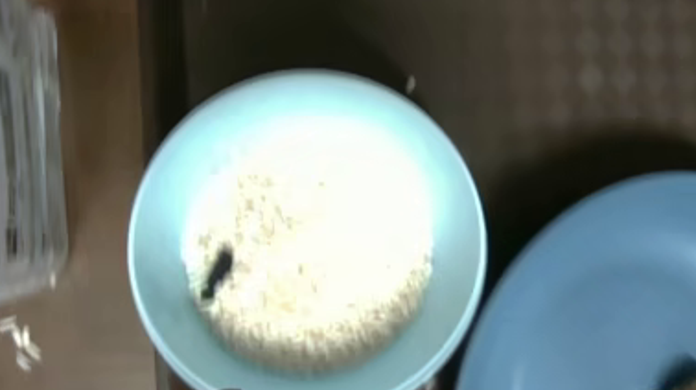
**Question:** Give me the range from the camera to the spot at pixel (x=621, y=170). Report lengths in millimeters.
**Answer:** 270 millimeters

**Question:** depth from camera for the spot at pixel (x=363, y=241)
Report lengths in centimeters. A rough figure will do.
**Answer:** 24 centimeters

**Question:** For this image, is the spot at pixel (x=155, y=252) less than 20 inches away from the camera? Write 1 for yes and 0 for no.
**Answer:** 1

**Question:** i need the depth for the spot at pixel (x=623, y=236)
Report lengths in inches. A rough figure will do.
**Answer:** 10 inches

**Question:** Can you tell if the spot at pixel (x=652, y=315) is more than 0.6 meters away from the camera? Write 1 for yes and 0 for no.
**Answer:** 0

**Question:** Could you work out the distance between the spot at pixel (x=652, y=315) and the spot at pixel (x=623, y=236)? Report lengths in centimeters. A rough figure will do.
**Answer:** 5 centimeters

